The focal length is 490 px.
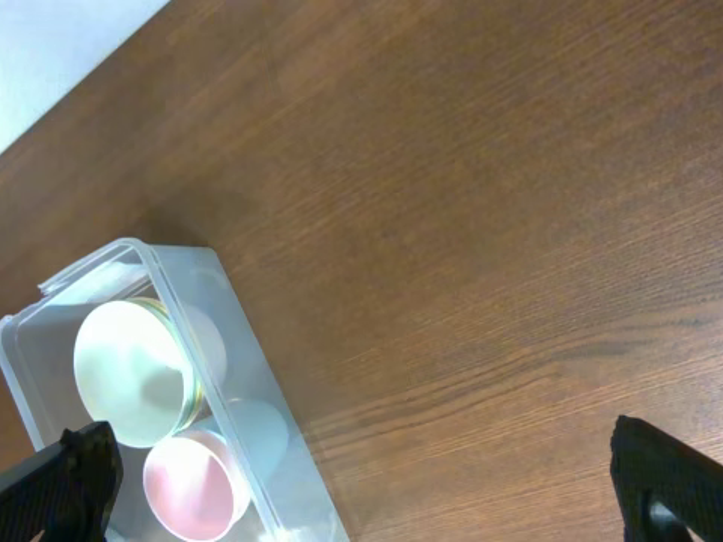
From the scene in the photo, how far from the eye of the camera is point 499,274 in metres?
0.353

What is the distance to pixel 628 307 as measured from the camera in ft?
1.072

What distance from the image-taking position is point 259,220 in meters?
0.416

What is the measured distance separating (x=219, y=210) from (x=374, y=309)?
0.542 feet

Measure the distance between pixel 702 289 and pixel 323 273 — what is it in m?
0.264

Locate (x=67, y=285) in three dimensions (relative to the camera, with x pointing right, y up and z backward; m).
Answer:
(-0.231, -0.011, -0.378)

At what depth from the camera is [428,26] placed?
0.354 meters

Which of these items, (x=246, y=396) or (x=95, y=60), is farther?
(x=95, y=60)

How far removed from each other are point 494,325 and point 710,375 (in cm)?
13.7

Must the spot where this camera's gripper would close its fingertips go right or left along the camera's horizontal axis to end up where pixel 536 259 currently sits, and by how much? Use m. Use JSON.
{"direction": "right", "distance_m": 0.124}

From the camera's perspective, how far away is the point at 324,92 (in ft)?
1.266

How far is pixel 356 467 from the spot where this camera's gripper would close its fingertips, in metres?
0.337

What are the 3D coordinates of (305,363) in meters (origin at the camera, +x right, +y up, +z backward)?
(-0.048, -0.078, -0.414)

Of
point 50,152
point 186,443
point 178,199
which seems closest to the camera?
point 186,443

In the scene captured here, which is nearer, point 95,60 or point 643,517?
point 643,517

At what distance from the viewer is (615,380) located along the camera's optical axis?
333 millimetres

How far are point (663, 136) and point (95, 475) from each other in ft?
1.151

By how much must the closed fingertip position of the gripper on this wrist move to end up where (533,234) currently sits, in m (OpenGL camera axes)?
(0.122, 0.060, -0.248)

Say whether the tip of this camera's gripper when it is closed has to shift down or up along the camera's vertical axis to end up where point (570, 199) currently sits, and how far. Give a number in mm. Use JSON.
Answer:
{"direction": "up", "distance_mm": 83}

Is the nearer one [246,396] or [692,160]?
[692,160]

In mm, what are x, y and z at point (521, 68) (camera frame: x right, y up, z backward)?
(110, 139, -336)

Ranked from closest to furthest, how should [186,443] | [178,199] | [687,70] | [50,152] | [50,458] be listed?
[50,458] < [687,70] < [186,443] < [178,199] < [50,152]

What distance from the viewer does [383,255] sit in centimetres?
38.2

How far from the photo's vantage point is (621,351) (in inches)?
13.03

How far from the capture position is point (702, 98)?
302 mm

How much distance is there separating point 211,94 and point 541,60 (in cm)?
26.8

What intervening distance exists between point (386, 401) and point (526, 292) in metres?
0.139
